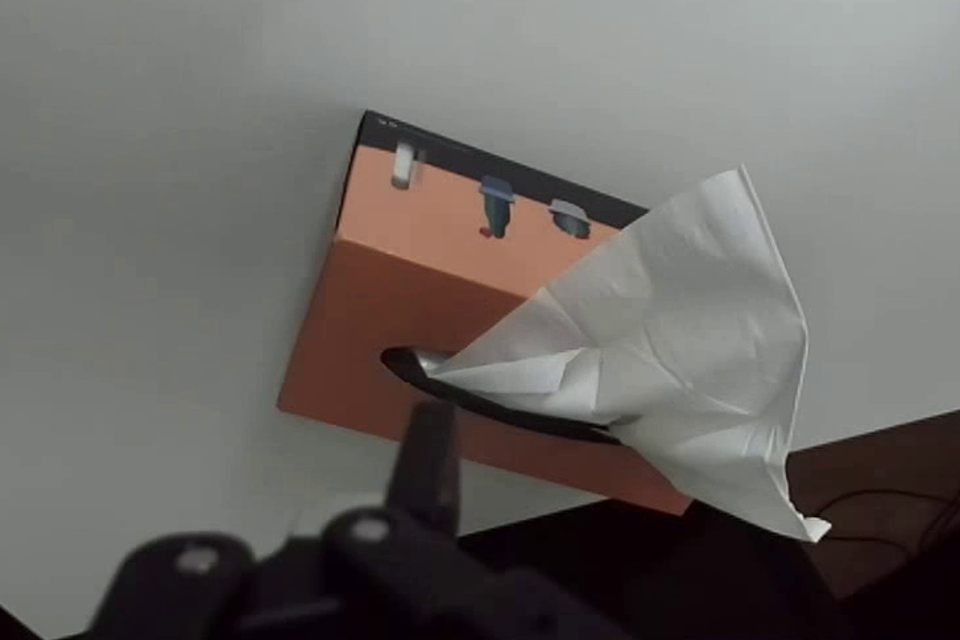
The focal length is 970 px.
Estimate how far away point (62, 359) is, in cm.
62.7
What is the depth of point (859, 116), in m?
0.53
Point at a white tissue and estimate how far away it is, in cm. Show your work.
Pixel: (650, 347)
Opposite edges: (632, 446), (752, 187)
Apparent size = √((752 − 632)² + (446 − 187)²) = 285 px
Actual size ≈ 13.3 cm
Depth = focal length × actual size / apparent size = 970 × 13.3 / 285 = 45.3 cm
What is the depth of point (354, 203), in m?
0.45
